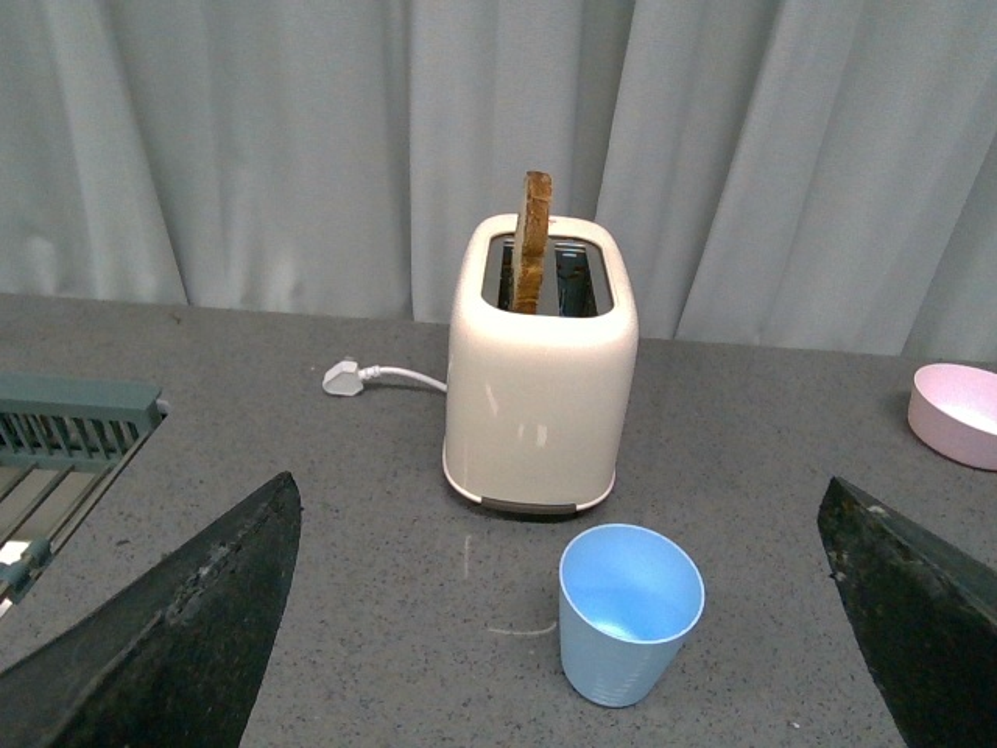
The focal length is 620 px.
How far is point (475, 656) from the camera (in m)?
0.385
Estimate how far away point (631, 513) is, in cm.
49.3
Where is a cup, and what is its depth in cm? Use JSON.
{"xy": [631, 585], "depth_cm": 38.3}
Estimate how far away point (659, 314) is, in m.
0.722
